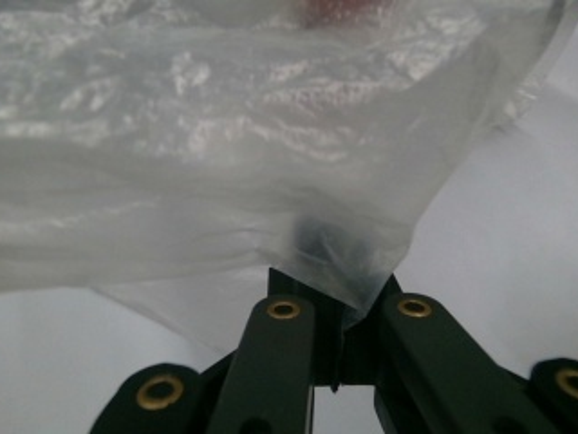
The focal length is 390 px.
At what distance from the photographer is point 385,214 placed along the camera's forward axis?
0.663 ft

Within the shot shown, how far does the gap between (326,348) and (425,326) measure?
0.021m

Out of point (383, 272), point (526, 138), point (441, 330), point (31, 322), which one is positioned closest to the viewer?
point (441, 330)

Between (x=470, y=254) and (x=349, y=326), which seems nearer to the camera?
(x=349, y=326)

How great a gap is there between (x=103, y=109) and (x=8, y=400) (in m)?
0.148

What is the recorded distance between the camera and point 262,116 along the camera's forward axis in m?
0.204

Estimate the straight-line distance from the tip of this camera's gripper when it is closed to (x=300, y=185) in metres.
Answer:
0.085

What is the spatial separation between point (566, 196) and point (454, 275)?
0.090m

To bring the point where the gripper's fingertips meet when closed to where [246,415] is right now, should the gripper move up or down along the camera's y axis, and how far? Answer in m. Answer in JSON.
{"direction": "down", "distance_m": 0.019}

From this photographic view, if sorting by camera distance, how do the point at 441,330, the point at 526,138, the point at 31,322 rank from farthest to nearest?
1. the point at 526,138
2. the point at 31,322
3. the point at 441,330

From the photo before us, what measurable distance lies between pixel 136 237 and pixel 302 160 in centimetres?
9.2

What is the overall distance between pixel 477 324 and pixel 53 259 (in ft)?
0.671

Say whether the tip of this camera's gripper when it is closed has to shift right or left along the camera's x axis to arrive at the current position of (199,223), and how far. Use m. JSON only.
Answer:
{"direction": "left", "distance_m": 0.054}

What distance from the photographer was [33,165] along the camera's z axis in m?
0.213

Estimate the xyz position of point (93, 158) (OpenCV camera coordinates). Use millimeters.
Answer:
(-105, -31, 209)

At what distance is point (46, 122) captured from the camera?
0.713ft

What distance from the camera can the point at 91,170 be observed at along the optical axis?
0.211 metres

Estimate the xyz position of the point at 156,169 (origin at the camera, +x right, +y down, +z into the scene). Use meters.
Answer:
(-0.069, -0.025, 0.205)

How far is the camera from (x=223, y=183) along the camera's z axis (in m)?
0.199

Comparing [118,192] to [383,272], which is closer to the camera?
[383,272]

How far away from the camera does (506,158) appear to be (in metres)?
0.237

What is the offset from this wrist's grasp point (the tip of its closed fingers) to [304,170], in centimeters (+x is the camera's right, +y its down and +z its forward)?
(-0.2, -2.9, 8.3)

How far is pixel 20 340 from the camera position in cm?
17.3

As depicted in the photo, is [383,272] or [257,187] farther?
[257,187]

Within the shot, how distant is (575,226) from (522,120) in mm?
88

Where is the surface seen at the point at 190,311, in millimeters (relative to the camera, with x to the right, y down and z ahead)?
(-45, 44, 181)

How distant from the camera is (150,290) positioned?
0.615 ft
